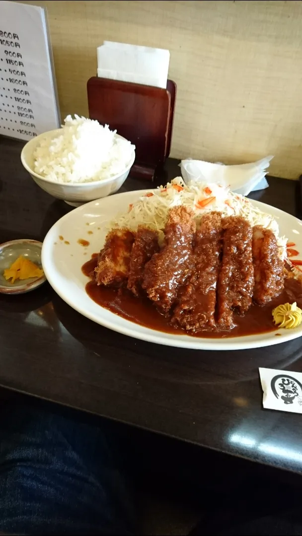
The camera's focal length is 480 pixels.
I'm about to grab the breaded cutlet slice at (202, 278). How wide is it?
0.027 metres.

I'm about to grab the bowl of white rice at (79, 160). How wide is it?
0.129 metres.

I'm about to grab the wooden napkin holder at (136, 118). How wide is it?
0.093 metres.

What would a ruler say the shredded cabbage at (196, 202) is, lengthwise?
0.170 metres.

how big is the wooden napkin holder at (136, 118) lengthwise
0.134 metres.

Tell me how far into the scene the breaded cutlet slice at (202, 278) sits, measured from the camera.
0.474 metres.

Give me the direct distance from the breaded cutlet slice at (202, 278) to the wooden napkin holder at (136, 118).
0.250 metres.

